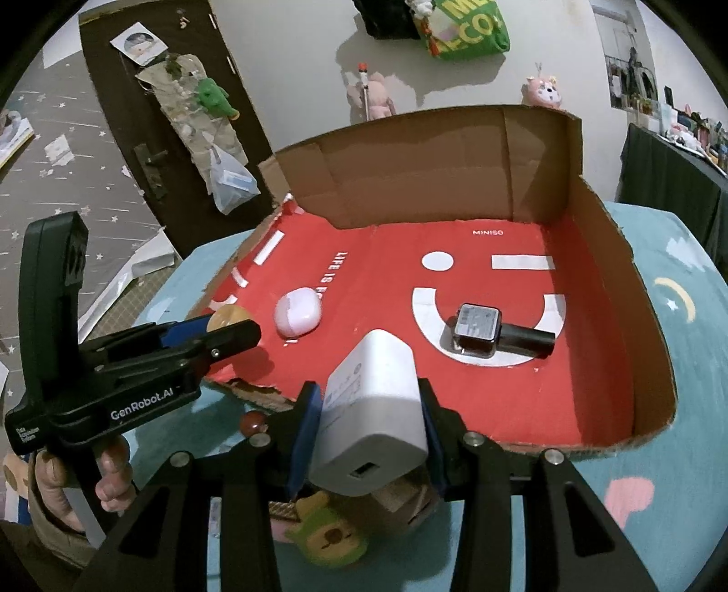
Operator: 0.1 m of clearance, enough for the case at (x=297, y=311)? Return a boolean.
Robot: True
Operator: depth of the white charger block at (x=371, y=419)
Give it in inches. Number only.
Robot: 3.2
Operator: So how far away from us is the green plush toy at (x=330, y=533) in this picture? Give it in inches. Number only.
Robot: 4.4
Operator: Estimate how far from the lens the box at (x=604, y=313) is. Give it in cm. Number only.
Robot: 14.9
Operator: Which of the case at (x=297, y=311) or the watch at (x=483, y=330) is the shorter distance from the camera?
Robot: watch
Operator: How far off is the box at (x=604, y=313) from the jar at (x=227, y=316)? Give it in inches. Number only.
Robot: 10.7
